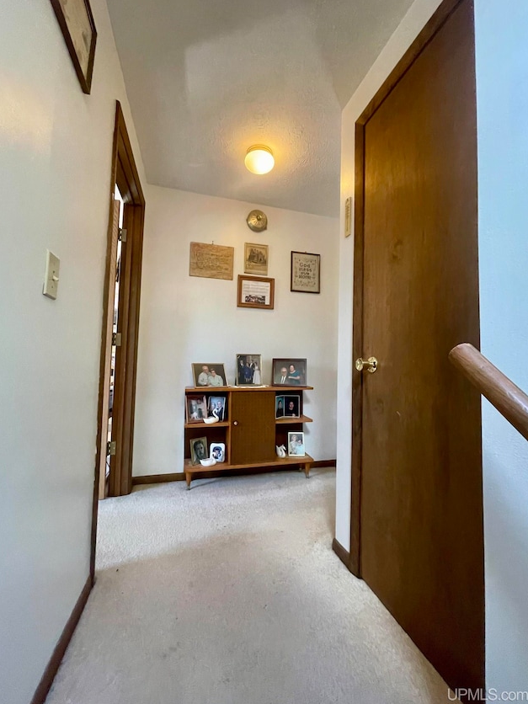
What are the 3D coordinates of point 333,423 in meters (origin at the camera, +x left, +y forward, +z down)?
(-0.63, 2.69, 0.64)

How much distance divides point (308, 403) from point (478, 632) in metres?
1.89

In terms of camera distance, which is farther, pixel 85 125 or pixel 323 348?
pixel 323 348

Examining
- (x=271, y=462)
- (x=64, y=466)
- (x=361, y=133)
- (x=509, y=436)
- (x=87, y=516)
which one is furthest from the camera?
(x=271, y=462)

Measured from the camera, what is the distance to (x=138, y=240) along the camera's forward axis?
2.09 metres

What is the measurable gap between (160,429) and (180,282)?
1.14 metres

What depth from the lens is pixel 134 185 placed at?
1.86 meters

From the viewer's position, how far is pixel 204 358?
94.3 inches

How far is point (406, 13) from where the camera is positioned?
1127mm

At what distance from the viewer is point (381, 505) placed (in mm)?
1169

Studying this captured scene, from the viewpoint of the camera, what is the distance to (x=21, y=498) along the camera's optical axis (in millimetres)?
663

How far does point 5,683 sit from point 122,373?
1.55m

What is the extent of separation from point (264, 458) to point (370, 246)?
164 centimetres

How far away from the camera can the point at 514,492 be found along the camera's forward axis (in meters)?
0.53

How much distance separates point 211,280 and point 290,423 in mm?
1325

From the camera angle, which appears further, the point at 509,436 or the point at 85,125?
the point at 85,125

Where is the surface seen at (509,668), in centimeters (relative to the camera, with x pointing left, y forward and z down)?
(-42, 51, 54)

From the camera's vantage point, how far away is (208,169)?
2112 mm

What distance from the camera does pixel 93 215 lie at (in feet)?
3.53

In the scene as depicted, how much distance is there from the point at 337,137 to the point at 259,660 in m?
2.43

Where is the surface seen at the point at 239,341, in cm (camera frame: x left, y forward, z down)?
(20, 249, -9)

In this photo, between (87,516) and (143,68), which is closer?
(87,516)

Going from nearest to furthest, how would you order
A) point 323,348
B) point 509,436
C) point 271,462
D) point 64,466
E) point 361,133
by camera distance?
1. point 509,436
2. point 64,466
3. point 361,133
4. point 271,462
5. point 323,348
